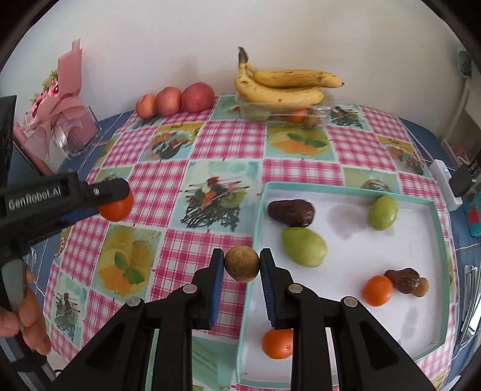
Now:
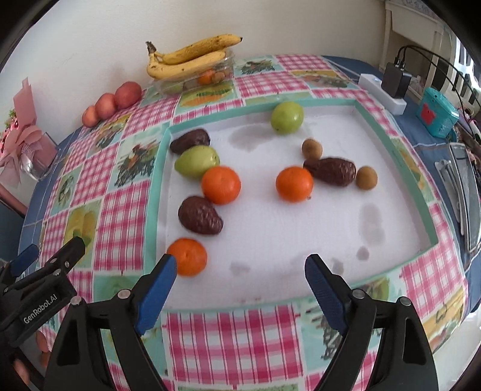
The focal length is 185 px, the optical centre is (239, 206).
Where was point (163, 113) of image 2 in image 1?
[249, 147]
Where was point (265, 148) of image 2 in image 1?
[358, 240]
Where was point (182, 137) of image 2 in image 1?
[286, 206]
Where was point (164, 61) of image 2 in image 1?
[255, 77]
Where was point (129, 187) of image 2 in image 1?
[204, 234]
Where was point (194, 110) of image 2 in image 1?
[288, 160]
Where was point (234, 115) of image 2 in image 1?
[338, 192]
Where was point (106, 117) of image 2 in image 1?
[166, 114]
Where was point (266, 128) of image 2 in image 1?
[361, 215]
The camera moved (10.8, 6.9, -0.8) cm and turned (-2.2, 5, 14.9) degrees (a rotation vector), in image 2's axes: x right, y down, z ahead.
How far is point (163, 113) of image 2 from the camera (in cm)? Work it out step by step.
In image 1: (249, 147)
Lens distortion: too large to triangulate
Depth ≈ 30.0 cm
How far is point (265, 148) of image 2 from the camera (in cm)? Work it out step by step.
In image 1: (358, 240)
Lens distortion: too large to triangulate
Depth ≈ 22.0 cm
